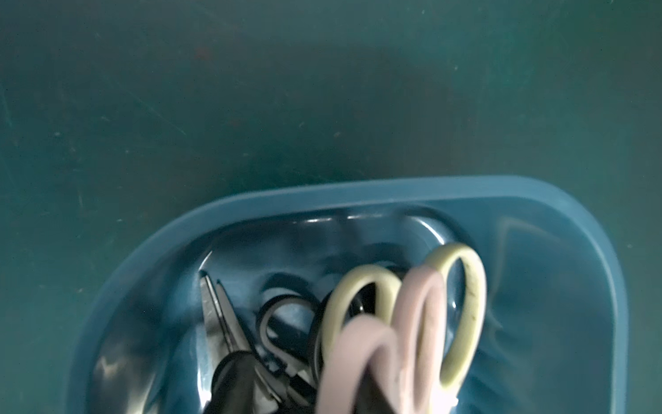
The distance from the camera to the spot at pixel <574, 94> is 17.1 cm.
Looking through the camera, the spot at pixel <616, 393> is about 10.6 cm away.
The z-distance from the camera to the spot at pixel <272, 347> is 13.2 cm.
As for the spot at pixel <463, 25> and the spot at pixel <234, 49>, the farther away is the spot at pixel <463, 25>.
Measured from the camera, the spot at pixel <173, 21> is 11.5 cm away.
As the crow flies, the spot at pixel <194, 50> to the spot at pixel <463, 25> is 12.5 cm.
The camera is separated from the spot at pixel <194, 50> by 11.8 cm.
